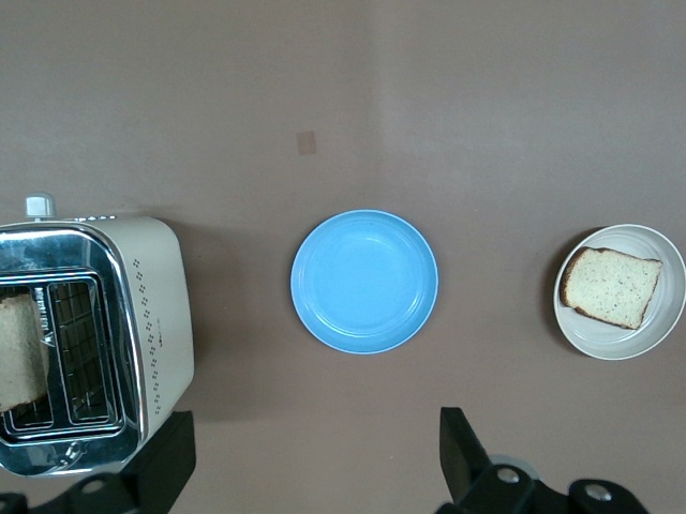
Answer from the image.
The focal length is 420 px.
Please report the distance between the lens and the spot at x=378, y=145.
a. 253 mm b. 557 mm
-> b. 557 mm
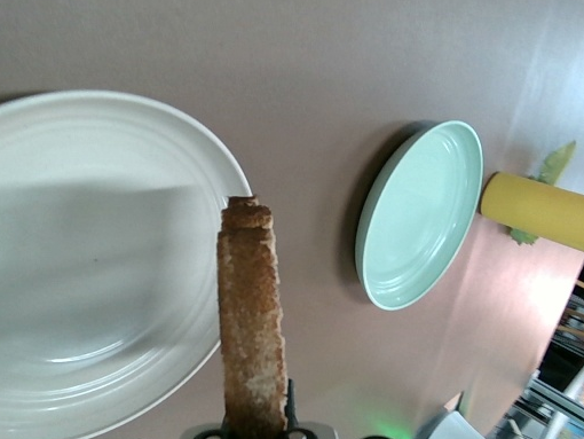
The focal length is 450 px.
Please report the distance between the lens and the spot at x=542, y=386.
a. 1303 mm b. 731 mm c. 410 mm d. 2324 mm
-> a. 1303 mm
